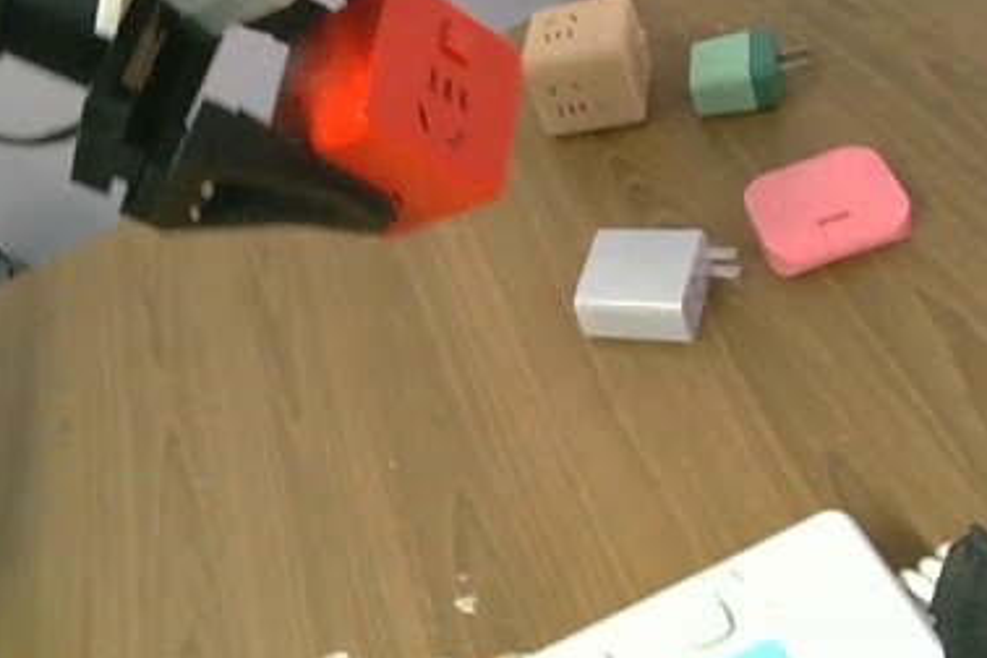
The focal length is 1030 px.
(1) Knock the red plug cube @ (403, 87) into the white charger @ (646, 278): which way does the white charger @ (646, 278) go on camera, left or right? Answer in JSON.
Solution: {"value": "right"}
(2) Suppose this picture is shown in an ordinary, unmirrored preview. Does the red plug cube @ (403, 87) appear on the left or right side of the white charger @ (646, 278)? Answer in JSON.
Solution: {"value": "left"}
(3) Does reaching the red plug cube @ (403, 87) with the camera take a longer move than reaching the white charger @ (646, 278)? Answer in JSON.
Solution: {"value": "no"}
